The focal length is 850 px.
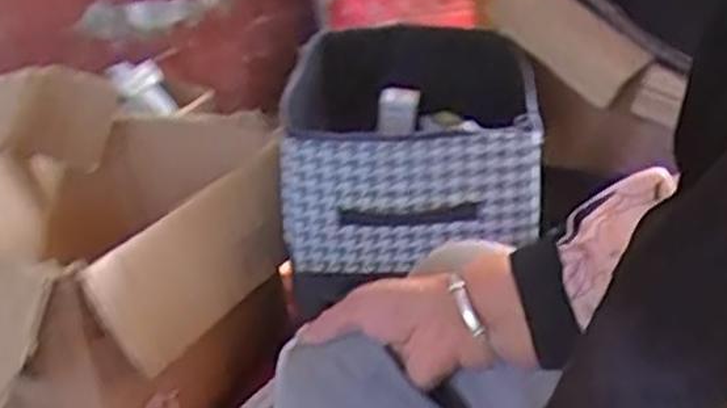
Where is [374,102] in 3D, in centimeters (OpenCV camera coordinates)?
(1.7, -15.3, 128.4)

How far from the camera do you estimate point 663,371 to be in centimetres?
27.9

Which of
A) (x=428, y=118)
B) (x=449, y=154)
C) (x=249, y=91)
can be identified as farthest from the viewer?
(x=249, y=91)

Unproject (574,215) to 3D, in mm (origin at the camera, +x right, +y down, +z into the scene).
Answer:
(128, 7, 517)

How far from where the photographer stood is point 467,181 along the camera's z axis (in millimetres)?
927

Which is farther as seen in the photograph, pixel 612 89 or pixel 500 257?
pixel 612 89

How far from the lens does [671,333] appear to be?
0.287 meters

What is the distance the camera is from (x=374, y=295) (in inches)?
22.76

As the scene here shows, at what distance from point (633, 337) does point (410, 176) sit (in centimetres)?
62.5

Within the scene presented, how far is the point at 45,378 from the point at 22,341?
10.6 cm

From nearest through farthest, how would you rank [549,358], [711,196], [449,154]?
1. [711,196]
2. [549,358]
3. [449,154]

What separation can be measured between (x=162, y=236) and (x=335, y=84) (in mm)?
377

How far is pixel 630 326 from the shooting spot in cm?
31.5

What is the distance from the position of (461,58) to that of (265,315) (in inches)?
19.49

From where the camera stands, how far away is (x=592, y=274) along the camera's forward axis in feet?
1.608

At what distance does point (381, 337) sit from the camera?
573mm

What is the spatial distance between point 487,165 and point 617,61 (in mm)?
328

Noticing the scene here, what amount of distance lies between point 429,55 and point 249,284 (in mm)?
465

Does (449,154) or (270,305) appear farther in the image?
(270,305)

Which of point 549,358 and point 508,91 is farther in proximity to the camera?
point 508,91

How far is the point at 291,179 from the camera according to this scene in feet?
3.111

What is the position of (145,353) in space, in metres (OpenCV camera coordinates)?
(-0.253, 0.173, 0.981)

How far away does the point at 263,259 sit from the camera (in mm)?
1116
